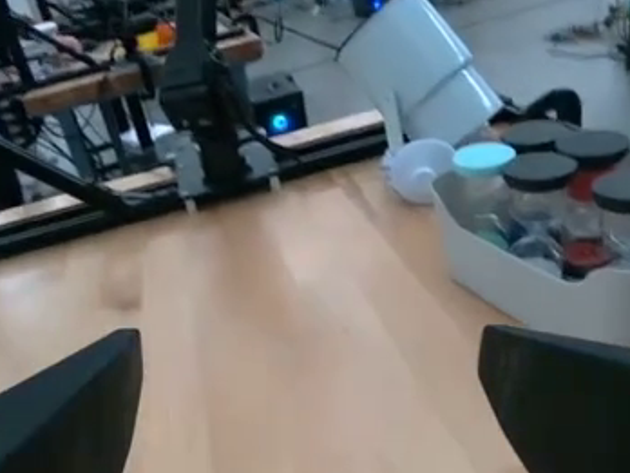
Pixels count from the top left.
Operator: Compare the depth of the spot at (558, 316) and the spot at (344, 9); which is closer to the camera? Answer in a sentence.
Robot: Checking the spot at (558, 316) against the spot at (344, 9), the one with less depth is the spot at (558, 316).
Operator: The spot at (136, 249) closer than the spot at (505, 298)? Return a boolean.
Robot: False
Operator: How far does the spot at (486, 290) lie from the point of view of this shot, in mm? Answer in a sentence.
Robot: The distance between the lens and the spot at (486, 290) is 449 millimetres.
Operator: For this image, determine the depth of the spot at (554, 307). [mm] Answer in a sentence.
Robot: In camera coordinates, the spot at (554, 307) has a depth of 380 millimetres.
